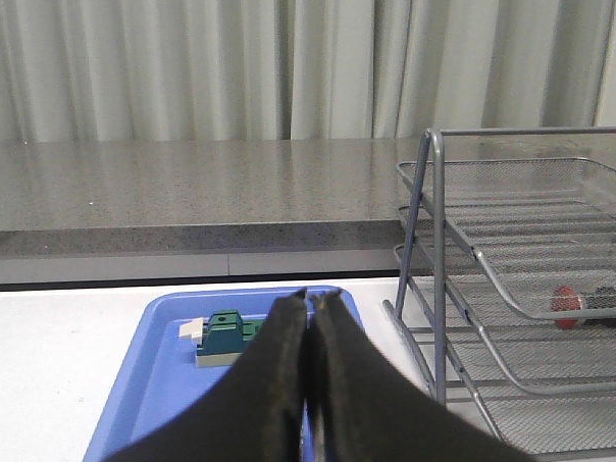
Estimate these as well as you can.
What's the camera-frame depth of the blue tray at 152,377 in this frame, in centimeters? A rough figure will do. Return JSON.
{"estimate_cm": 55}
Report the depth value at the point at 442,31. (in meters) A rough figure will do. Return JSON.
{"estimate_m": 1.22}
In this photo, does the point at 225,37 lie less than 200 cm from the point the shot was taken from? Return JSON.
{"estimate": true}
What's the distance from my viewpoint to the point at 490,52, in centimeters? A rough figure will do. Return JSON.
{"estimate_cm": 119}
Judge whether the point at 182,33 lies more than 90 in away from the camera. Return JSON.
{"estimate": false}
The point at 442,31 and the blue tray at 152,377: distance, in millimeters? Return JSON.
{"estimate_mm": 1057}
